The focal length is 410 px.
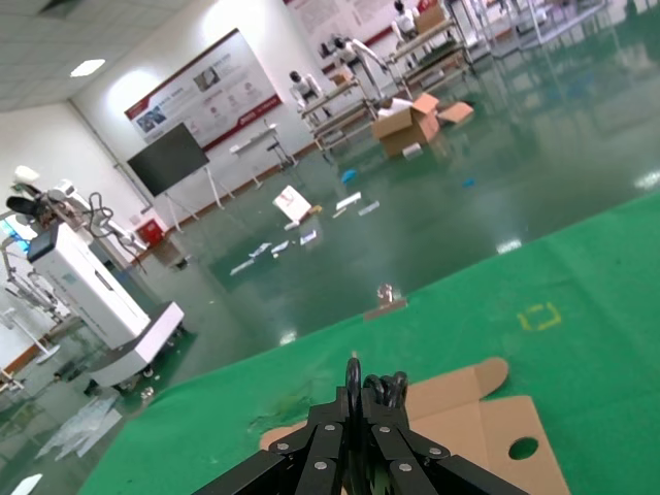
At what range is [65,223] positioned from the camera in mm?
2735

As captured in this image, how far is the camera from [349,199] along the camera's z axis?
161.83 inches

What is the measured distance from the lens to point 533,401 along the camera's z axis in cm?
37.1

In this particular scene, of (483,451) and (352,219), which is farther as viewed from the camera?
(352,219)

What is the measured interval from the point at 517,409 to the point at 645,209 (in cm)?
33.4

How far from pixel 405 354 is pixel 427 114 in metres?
3.811

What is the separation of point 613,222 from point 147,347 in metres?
2.822

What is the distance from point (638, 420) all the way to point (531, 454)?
3.49 inches

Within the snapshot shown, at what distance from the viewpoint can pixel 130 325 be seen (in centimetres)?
280.5

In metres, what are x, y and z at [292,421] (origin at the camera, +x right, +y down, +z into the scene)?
(-0.052, 0.225, 0.530)

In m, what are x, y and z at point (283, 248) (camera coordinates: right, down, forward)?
(-0.476, -0.021, 3.927)

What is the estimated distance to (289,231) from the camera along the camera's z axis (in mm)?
4303

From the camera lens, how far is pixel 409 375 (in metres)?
0.485

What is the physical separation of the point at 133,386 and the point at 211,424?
2.655m

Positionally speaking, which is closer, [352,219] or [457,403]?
[457,403]

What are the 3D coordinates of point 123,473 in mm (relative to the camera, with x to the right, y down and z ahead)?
(-337, 361, 644)

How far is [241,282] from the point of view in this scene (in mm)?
3750

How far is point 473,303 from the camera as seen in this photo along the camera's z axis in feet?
1.751

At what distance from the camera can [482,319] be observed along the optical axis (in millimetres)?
501

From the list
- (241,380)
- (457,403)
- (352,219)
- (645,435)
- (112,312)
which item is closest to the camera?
(645,435)

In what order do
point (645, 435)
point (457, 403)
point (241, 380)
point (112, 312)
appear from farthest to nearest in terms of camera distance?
point (112, 312) → point (241, 380) → point (457, 403) → point (645, 435)

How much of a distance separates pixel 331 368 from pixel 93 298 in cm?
265.4

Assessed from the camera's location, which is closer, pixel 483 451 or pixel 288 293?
pixel 483 451
